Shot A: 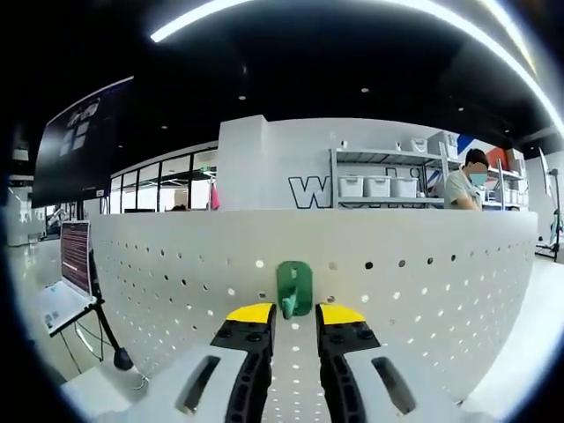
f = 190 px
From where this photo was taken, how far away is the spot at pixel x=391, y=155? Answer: It's roughly 1.973 m from the lens.
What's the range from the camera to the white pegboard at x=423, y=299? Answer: The depth is 0.110 m.
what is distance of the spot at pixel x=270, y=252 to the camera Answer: It's about 0.126 m away.
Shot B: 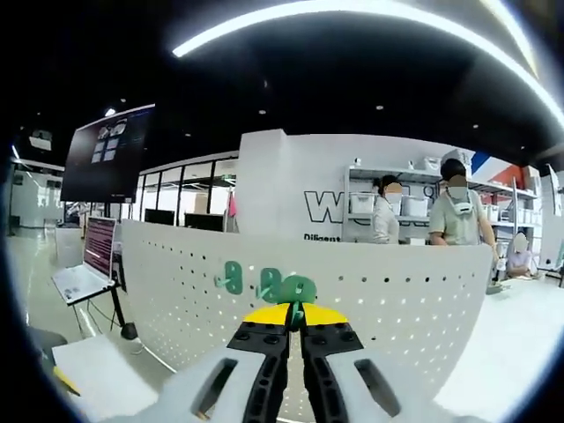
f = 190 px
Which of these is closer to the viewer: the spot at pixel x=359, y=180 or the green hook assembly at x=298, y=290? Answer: That would be the green hook assembly at x=298, y=290.
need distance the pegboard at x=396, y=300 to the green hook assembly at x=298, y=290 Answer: It's about 0.126 m.
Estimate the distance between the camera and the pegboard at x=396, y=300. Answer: Its depth is about 0.169 m.
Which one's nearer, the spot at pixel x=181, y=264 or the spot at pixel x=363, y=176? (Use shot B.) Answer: That's the spot at pixel x=181, y=264.
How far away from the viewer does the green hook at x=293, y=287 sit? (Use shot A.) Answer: Roughly 0.123 m.
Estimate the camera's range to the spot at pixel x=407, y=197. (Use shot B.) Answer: I'd say 1.936 m.
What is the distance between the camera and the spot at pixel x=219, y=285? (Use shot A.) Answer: Roughly 0.134 m from the viewpoint.
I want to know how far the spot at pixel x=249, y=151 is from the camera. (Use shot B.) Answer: That's 2.812 m.
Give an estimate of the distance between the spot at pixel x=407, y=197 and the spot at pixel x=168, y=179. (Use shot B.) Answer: 5.284 m or so.
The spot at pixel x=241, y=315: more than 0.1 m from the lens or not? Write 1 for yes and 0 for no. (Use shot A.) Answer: 0
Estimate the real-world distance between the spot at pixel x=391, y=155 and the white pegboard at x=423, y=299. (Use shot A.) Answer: My estimate is 2.313 m.
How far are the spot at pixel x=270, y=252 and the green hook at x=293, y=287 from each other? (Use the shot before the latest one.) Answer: I get 0.030 m.
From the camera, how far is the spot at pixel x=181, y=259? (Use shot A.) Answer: Roughly 0.139 m from the viewpoint.
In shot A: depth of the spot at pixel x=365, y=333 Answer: The camera is 0.072 m from the spot at pixel x=365, y=333.
